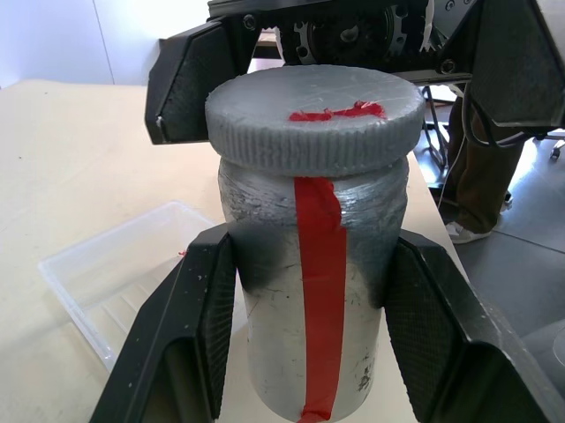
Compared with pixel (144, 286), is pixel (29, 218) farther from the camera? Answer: yes
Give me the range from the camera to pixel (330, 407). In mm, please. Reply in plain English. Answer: 97 millimetres from the camera.
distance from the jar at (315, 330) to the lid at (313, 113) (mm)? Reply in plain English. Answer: Around 50 millimetres.
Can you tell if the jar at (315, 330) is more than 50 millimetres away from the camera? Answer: yes
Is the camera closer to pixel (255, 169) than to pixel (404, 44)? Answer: yes
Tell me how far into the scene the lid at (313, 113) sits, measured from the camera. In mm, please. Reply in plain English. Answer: The camera is 66 millimetres from the lid at (313, 113).
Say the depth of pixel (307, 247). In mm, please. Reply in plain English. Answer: Roughly 71 millimetres from the viewpoint.
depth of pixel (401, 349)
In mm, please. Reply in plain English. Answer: Close to 80 millimetres.
